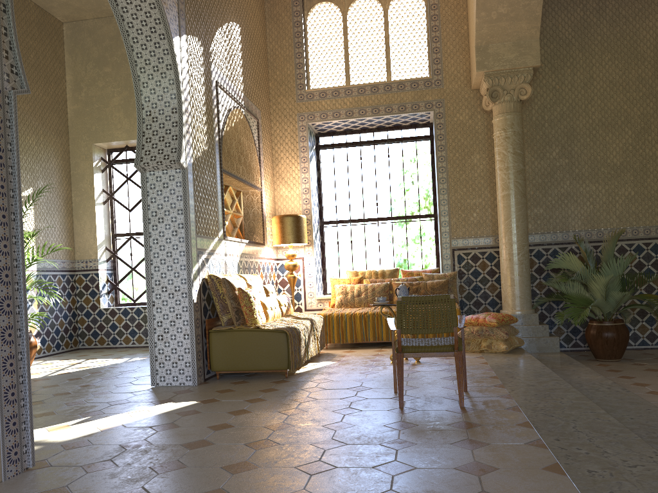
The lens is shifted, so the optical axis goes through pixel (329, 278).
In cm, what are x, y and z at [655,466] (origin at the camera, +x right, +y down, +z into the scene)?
(231, 133, 403)

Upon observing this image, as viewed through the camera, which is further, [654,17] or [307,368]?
[654,17]

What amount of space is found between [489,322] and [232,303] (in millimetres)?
4471

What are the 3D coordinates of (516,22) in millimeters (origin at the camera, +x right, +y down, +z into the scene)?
(3579, -4870, 10834)

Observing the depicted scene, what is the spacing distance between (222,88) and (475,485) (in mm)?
8097

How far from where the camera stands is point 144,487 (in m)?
4.10

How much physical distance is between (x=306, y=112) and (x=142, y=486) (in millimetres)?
10253

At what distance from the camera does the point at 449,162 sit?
487 inches

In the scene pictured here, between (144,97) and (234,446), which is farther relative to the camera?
(144,97)

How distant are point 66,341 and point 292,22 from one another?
9.06m

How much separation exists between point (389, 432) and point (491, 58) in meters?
8.65

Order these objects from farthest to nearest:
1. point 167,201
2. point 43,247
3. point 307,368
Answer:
point 43,247
point 307,368
point 167,201

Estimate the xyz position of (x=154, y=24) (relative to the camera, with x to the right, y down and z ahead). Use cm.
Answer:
(-237, -346, 773)

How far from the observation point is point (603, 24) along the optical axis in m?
11.8

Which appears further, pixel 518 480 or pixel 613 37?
pixel 613 37

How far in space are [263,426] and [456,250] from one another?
7810 millimetres

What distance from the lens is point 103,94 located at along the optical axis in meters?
13.7

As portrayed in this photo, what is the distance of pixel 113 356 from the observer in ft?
39.7

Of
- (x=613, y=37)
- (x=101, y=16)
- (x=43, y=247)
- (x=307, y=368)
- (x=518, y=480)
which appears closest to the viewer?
(x=518, y=480)

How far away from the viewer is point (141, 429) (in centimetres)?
579

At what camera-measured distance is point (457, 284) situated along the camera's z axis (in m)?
12.4

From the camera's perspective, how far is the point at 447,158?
12.4 m

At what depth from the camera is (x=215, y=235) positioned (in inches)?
361
